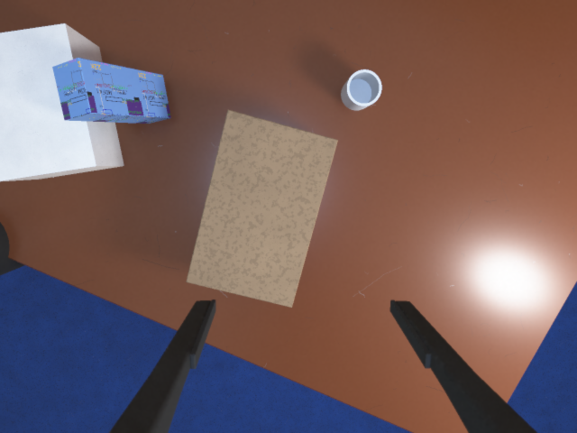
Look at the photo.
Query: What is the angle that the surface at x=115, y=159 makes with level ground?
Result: 90°
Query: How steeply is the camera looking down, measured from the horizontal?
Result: 82°
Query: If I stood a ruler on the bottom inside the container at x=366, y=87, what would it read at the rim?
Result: 30 mm
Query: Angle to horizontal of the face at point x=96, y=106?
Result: 64°
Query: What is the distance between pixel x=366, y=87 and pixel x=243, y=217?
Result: 194 mm
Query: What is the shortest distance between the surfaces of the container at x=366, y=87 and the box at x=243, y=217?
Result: 43 mm
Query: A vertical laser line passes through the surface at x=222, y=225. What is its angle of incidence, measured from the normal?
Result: 0°
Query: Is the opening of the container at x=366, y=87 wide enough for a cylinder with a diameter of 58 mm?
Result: no
